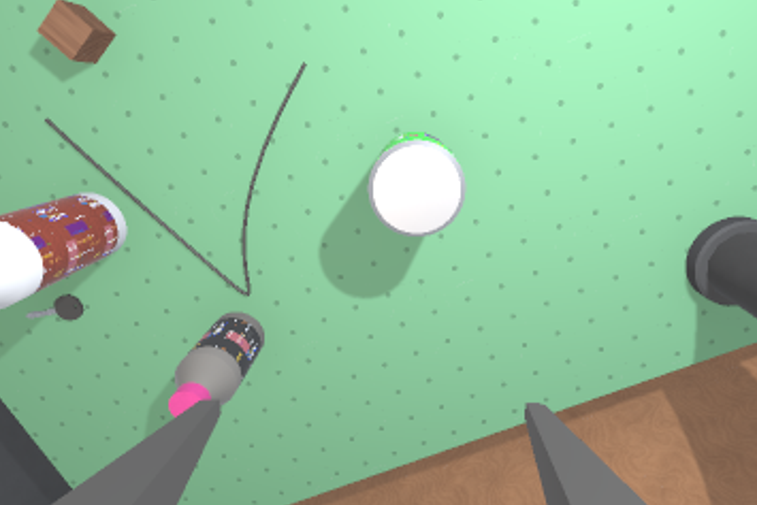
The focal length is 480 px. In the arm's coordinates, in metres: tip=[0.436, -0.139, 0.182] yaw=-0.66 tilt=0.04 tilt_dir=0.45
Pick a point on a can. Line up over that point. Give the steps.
Can: pixel (416, 186)
Where the gripper would land: (398, 192)
Offset right in the picture ≈ 0.014 m
Offset up in the picture ≈ 0.005 m
Picture right, in the arm's axes = (cos(yaw), sin(yaw)) = (cos(-0.66), sin(-0.66)) = (0.790, -0.613)
Picture up, in the arm's axes = (-sin(yaw), cos(yaw)) = (0.613, 0.790)
Move = offset right × picture right + offset up × picture up = 0.014 × (0.790, -0.613) + 0.005 × (0.613, 0.790) = (0.014, -0.005) m
Goal = tip + move = (0.436, -0.139) + (0.014, -0.005) = (0.450, -0.144) m
Distance to move = √(0.014² + (-0.005)²) = 0.015 m
Already lined up (within 0.02 m)? 0.015 < 0.02, so yes
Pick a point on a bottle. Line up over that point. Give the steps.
Bottle: pixel (218, 361)
Where the gripper would land: (398, 192)
Offset right in the picture ≈ -0.161 m
Offset up in the picture ≈ -0.155 m
Picture right, in the arm's axes = (cos(yaw), sin(yaw)) = (cos(-0.66), sin(-0.66)) = (0.790, -0.613)
Picture up, in the arm's axes = (-sin(yaw), cos(yaw)) = (0.613, 0.790)
Move = offset right × picture right + offset up × picture up = -0.161 × (0.790, -0.613) + (-0.155) × (0.613, 0.790) = (-0.222, -0.024) m
Goal = tip + move = (0.436, -0.139) + (-0.222, -0.024) = (0.214, -0.163) m
Distance to move = √((-0.222)² + (-0.024)²) = 0.223 m
Already lined up (within 0.02 m)? 0.223 ≥ 0.02, so no
